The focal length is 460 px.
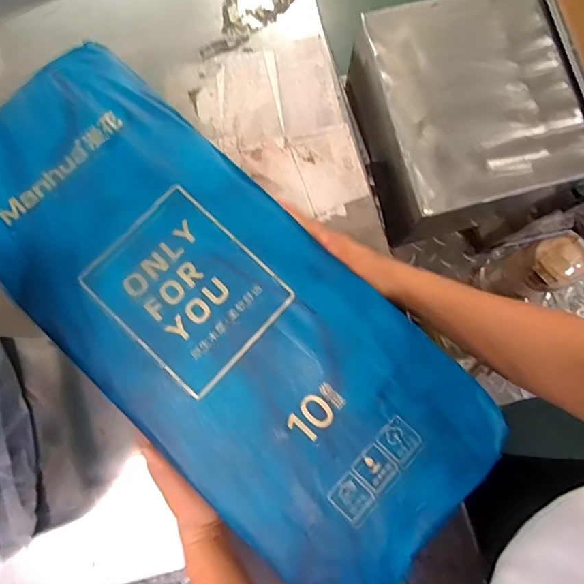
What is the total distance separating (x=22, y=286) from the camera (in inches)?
15.93

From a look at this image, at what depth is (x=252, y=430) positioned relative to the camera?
1.291ft

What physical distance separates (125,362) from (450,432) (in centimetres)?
28.2

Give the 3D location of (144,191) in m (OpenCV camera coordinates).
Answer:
(-0.135, -0.092, 0.415)

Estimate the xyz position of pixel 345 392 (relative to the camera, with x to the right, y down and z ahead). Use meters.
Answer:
(0.046, 0.085, 0.398)

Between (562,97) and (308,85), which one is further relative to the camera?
(308,85)

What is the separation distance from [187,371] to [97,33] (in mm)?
444

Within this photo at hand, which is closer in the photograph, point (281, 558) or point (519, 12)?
point (281, 558)

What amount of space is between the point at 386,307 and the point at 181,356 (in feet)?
0.601

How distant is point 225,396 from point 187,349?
2.03 inches

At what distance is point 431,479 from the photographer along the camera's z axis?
392 millimetres

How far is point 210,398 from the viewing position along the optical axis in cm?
39.5

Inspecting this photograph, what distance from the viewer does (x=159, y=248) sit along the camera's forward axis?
40.9 cm

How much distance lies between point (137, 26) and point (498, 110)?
0.438 m

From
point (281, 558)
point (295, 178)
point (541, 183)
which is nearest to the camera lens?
point (281, 558)

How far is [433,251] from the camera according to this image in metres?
0.817

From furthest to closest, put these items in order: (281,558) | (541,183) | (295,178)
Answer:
(295,178), (541,183), (281,558)

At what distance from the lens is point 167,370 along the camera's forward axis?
1.298 ft

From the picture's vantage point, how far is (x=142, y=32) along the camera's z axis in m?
0.548

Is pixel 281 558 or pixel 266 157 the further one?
pixel 266 157

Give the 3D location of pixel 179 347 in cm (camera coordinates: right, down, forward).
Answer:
(-9.7, 4.7, 39.8)

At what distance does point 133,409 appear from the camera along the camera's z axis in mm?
395

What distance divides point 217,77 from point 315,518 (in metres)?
0.487
